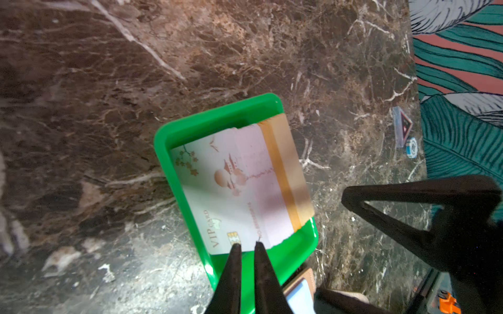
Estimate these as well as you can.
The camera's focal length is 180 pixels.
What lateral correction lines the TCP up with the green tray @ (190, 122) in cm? left 3.1
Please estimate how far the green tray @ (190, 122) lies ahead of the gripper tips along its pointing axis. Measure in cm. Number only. 3.8
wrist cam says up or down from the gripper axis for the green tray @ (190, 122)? up
